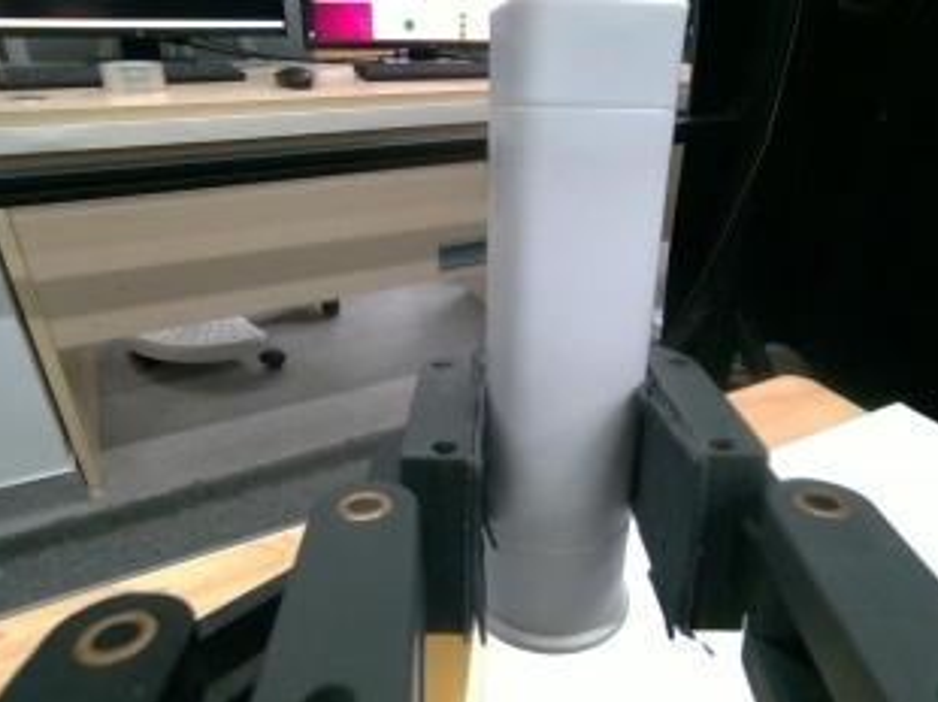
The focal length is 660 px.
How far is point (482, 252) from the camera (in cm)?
153.1
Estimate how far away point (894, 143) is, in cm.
126.8
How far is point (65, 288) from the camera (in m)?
1.146
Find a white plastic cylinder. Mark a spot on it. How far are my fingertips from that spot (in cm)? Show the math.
Where the fingertips would meet: pixel (544, 406), depth: about 11.4 cm
White plastic cylinder: pixel (588, 52), depth: about 7.6 cm
Forward = object depth - fingertip depth = 7.6 - 11.4 = -3.8 cm
Right of the fingertips: about 0.2 cm
Down from the fingertips: about -4.4 cm
Straight-line distance = sqrt(forward^2 + right^2 + down^2) = sqrt((-3.8)^2 + 0.2^2 + (-4.4)^2) = 5.8 cm
